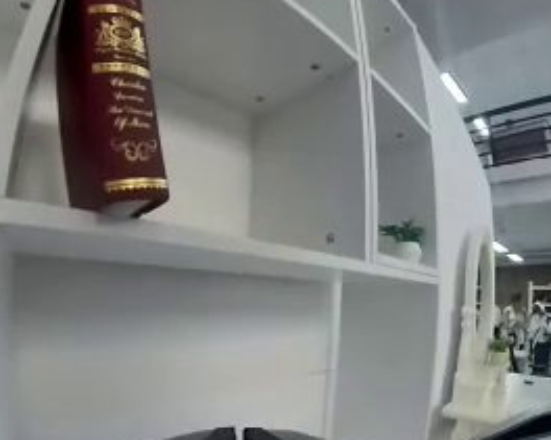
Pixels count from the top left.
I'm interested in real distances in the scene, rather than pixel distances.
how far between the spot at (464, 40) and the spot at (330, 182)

Approx. 448.6cm

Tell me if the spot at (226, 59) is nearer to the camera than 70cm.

Yes

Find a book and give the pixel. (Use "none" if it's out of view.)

(111, 80)

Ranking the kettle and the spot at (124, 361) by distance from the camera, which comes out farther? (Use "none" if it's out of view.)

none

